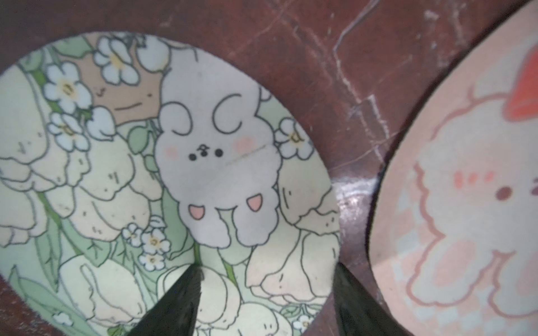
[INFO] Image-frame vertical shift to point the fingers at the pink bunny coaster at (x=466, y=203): up
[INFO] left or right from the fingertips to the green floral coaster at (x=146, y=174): left
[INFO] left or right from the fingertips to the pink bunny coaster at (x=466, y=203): right
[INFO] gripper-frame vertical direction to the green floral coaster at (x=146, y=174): up
